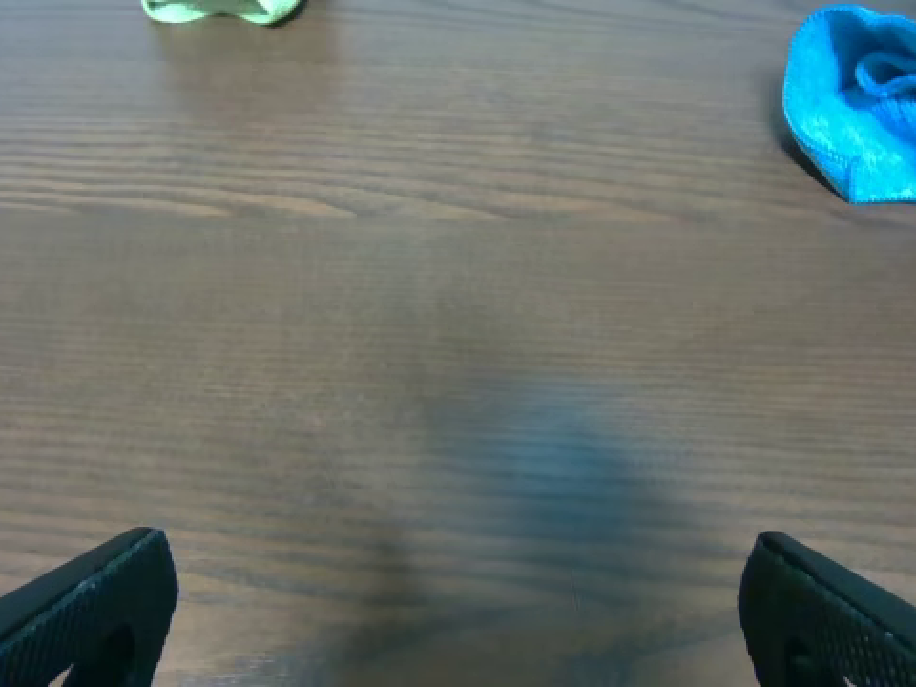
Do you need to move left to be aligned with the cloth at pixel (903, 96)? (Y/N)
N.
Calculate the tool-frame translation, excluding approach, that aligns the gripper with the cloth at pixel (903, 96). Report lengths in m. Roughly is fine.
Shift 0.23 metres to the right and 0.05 metres up.
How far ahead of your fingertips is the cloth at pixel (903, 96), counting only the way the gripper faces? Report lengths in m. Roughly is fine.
Around 0.27 metres to go.
